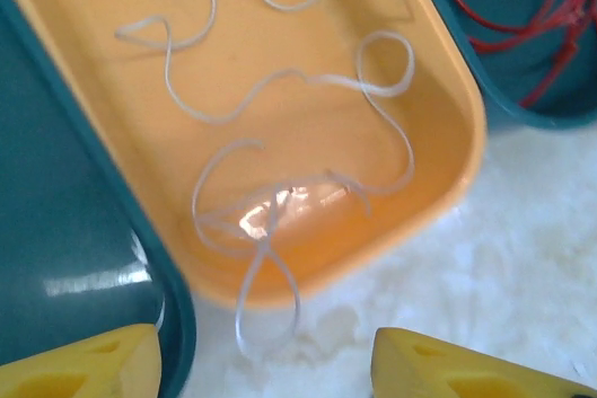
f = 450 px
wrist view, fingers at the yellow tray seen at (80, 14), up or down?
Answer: Head up to aim at the yellow tray seen at (80, 14).
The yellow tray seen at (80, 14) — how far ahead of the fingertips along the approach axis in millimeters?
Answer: Something like 190 millimeters.
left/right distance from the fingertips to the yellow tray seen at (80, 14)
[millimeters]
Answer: Around 103 millimeters left.
